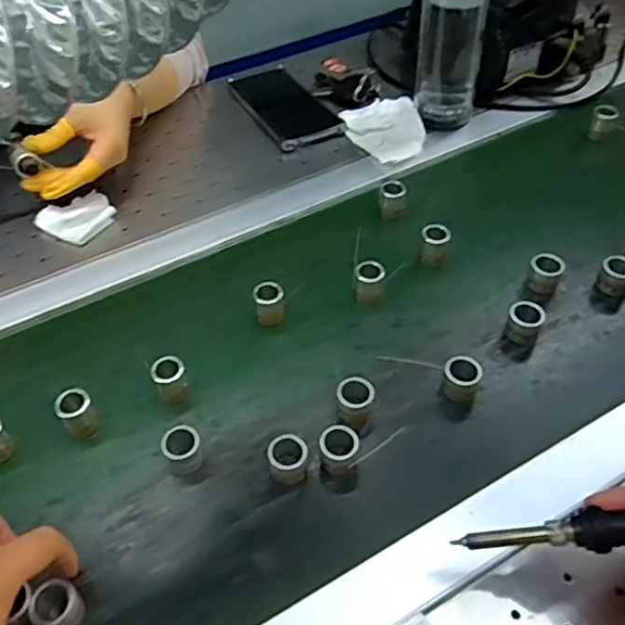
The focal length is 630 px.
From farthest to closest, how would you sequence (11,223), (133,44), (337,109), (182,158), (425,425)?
(337,109), (182,158), (11,223), (425,425), (133,44)

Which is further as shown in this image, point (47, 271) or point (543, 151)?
point (543, 151)

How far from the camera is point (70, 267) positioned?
1.864 ft

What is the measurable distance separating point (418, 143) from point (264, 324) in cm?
29.1

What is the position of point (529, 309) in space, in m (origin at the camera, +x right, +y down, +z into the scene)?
(0.166, -0.003, 0.496)

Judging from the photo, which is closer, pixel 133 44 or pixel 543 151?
pixel 133 44

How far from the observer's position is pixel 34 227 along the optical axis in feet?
1.956

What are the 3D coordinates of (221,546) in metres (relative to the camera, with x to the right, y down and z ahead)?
(-0.058, 0.147, 0.403)

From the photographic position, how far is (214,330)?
20.16 inches

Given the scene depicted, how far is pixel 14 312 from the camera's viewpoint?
536mm

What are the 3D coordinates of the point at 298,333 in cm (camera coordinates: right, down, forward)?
(-1.2, 1.7, 50.9)

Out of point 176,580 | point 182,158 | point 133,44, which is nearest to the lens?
point 133,44

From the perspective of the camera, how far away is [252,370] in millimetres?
484

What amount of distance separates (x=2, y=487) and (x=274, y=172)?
403mm

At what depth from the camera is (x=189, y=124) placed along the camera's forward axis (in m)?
0.738

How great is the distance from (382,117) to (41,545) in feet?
1.844

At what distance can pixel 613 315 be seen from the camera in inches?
20.83

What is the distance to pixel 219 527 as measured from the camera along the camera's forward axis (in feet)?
1.349

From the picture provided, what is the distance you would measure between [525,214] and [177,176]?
0.356 m

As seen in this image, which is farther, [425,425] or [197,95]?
[197,95]

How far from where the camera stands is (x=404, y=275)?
0.561 m

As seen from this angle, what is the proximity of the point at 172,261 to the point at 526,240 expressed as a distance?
32.9 cm
